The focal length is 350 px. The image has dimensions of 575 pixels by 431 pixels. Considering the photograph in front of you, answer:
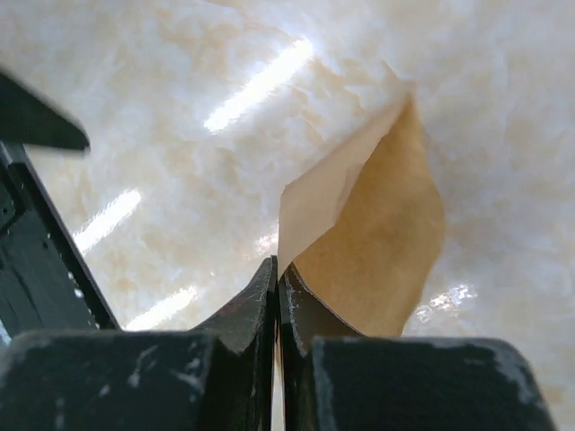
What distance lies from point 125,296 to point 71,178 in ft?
0.392

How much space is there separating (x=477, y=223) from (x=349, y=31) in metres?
0.146

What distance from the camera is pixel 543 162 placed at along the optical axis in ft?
0.656

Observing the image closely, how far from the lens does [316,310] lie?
91 millimetres

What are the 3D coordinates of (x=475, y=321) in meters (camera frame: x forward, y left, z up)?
(0.221, -0.119, -0.065)

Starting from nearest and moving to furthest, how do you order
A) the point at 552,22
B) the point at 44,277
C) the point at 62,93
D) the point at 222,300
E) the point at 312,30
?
the point at 552,22
the point at 312,30
the point at 222,300
the point at 62,93
the point at 44,277

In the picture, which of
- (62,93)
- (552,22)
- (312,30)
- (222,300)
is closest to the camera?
(552,22)

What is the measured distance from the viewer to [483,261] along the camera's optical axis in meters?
0.216

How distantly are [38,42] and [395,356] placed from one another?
406 millimetres

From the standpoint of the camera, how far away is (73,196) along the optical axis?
1.055ft

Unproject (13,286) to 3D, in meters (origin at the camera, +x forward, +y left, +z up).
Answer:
(0.352, 0.277, -0.069)

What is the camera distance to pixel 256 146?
0.842ft

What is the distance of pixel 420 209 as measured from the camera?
0.726 feet

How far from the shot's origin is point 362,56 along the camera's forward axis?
0.226 metres

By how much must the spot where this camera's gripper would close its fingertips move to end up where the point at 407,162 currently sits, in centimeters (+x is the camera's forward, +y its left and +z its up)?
(7.2, -7.9, 5.5)

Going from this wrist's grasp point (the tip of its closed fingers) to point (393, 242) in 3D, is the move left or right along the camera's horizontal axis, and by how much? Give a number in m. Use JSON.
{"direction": "right", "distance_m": 0.071}

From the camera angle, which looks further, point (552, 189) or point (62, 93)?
point (62, 93)

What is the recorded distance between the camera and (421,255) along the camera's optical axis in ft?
0.736

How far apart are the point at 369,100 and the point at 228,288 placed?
173 mm

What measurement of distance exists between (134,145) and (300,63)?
0.504 ft

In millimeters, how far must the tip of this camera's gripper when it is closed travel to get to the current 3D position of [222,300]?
147

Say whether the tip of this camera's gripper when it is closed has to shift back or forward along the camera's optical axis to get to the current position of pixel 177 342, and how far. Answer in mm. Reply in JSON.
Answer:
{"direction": "back", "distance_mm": 116}

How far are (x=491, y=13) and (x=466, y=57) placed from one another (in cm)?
2.6

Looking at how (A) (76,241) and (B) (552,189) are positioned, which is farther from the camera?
(A) (76,241)

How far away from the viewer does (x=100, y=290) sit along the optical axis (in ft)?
1.059

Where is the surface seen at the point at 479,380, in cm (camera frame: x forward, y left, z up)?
(3.1, -1.7, -1.5)

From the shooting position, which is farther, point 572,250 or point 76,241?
point 76,241
